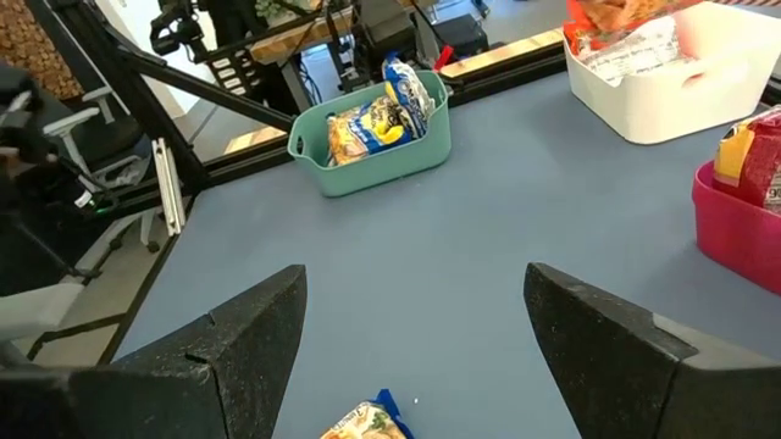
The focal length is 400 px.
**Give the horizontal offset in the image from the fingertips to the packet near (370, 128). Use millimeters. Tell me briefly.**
Best guess: 31 millimetres left.

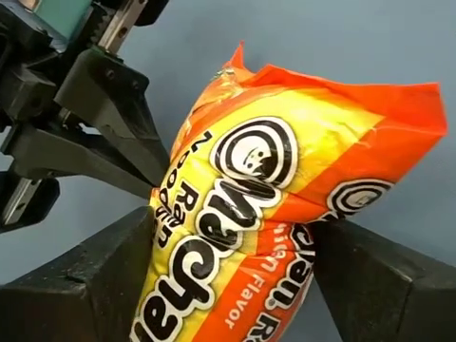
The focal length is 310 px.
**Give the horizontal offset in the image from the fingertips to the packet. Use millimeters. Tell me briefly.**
Best guess: 12 millimetres right.

